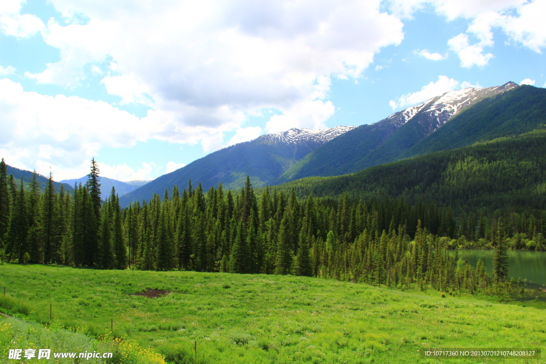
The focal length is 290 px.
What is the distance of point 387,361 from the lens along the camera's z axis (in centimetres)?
1756

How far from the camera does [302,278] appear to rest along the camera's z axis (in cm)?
4816

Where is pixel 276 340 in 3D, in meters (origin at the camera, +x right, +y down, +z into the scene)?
(0.24, 11.07, 19.97)

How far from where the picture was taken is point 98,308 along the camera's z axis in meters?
24.2

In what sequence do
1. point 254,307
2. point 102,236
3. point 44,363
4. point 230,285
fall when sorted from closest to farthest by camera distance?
point 44,363, point 254,307, point 230,285, point 102,236

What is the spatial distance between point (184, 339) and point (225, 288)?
20358mm

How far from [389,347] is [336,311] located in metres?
11.2

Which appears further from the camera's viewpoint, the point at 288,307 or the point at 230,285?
the point at 230,285

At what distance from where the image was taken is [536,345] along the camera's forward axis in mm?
20406

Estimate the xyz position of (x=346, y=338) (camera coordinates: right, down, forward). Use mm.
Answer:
(5492, 11618, 21250)

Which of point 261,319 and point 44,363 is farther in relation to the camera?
point 261,319

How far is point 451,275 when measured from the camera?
76438 millimetres

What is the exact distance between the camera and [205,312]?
27.2 metres

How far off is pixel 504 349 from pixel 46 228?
64852mm

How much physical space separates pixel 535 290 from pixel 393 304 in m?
61.4

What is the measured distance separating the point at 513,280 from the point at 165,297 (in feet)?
300

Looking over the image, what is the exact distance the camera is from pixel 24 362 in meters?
9.72

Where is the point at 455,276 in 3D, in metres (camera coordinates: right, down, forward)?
(48.81, 25.37, 76.38)

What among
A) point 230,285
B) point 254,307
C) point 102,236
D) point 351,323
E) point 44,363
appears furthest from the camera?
point 102,236

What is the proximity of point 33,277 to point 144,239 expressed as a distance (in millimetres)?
39568

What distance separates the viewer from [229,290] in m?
37.1

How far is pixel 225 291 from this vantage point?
36.1 meters

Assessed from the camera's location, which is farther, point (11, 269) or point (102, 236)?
point (102, 236)
